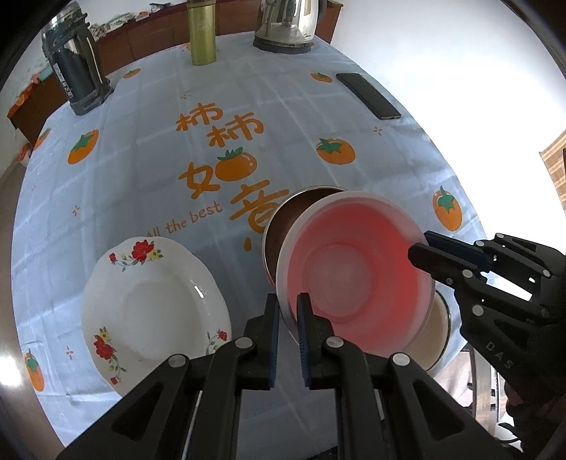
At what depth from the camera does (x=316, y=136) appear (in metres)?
0.304

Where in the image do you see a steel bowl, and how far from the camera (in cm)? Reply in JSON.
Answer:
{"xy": [283, 219], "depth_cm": 19.9}

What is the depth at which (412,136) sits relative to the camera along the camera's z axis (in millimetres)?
346

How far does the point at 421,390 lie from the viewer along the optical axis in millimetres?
50

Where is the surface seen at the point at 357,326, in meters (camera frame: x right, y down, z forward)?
(0.058, 0.066, 0.159)

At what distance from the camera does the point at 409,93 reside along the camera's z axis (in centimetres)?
41.2

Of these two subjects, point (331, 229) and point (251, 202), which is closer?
point (331, 229)

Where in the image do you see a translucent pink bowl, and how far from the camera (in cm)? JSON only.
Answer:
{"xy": [354, 269], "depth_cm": 17.4}

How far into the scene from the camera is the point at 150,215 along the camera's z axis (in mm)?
236

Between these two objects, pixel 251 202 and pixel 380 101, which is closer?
pixel 251 202

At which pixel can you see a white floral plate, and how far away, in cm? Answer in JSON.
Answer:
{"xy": [152, 311], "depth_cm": 19.1}

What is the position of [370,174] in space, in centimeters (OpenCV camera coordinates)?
(12.7, -10.2, 29.5)

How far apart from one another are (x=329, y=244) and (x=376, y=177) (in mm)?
186

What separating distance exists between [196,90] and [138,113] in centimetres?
12.2

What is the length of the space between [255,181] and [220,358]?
0.231 m

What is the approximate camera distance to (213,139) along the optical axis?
0.280 m

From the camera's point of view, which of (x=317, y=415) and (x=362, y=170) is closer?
(x=317, y=415)

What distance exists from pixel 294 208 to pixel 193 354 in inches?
6.89

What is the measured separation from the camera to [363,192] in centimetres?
13.4

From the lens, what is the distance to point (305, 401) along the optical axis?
19.6 cm
